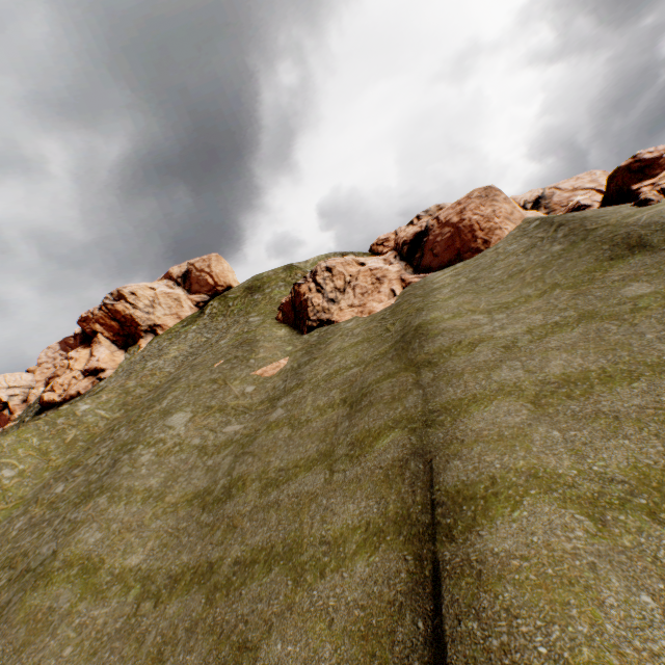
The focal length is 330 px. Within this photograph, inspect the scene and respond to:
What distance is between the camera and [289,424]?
1509 cm

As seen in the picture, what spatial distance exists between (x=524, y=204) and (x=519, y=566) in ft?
197

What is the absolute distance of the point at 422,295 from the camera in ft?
69.5

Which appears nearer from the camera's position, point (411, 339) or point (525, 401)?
point (525, 401)

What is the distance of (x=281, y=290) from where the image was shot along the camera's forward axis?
48.7m

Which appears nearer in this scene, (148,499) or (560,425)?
(560,425)

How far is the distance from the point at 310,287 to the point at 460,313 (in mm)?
20137

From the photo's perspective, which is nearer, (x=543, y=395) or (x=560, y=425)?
(x=560, y=425)

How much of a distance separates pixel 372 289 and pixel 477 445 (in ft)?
71.1

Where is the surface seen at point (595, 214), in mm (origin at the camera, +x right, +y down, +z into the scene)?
(13826, -6190, 17453)

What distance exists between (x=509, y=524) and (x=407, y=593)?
6.93 feet

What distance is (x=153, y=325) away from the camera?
54.5 m

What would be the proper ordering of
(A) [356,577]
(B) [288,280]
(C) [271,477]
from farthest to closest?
(B) [288,280]
(C) [271,477]
(A) [356,577]

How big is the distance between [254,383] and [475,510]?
744 inches

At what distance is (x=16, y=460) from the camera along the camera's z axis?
23969 millimetres

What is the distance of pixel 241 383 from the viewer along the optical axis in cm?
2370

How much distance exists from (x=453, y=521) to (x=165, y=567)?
32.1ft

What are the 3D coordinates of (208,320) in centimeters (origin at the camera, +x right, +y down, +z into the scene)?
(-1824, -176, 4884)

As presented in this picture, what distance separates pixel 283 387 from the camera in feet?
65.7

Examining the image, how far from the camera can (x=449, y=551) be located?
574 centimetres

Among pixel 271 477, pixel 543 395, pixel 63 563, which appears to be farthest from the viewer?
pixel 63 563

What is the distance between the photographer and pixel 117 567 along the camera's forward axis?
11.8 metres

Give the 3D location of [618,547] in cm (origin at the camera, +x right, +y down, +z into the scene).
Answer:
(396, 297, 460)
